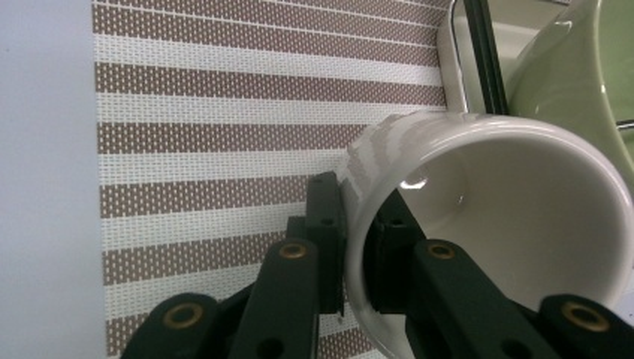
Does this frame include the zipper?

No

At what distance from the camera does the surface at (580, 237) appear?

Close to 10.0 cm.

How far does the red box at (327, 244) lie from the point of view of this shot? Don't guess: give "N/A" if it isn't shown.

N/A

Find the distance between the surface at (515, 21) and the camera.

Close to 20.5 cm.

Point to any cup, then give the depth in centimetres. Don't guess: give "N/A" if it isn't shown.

(507, 225), 13.6 cm

